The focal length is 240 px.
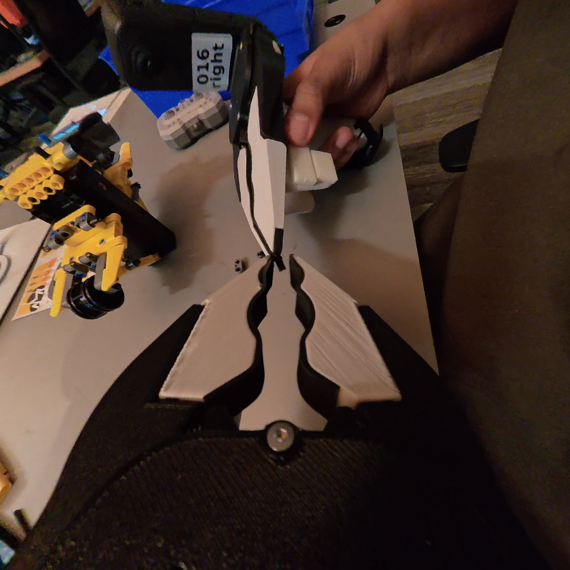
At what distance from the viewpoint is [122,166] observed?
0.795ft

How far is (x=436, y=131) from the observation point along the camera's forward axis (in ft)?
3.944

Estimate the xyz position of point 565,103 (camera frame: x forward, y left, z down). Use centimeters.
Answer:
(10.9, -12.8, -8.3)

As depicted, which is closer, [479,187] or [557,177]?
[557,177]

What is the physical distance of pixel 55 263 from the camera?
33.7 centimetres

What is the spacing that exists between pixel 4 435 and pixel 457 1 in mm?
537

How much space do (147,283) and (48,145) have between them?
0.447ft

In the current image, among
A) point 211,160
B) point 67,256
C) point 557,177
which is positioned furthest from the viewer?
point 211,160

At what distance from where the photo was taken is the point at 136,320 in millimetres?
246

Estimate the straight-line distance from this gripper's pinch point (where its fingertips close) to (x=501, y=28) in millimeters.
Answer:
266

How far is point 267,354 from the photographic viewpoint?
18.9cm

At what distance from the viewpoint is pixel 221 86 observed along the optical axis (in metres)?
0.198

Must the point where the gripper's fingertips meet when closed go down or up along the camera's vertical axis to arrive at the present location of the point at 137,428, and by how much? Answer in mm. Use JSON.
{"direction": "down", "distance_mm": 49}

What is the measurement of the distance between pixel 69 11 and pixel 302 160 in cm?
236.3

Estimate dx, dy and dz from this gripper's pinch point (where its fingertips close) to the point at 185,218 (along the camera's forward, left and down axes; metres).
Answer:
(0.141, 0.122, -0.068)

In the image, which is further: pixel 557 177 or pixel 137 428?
pixel 557 177

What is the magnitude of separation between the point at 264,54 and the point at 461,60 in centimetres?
19.1

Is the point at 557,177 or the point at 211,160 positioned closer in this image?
the point at 557,177

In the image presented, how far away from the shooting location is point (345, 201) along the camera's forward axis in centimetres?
23.1

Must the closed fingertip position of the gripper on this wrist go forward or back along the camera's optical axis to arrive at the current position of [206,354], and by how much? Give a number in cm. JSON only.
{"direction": "back", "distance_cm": 7.7}

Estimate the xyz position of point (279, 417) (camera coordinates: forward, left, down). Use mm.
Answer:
(166, 4, 92)

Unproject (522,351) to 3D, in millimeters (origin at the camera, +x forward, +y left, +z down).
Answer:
(120, -119, 34)

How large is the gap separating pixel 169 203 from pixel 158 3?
0.196m

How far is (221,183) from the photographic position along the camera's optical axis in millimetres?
303

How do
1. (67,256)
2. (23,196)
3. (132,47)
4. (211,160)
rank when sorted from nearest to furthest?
(132,47), (23,196), (67,256), (211,160)

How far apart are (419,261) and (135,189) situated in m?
0.295

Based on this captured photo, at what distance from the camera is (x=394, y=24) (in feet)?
0.568
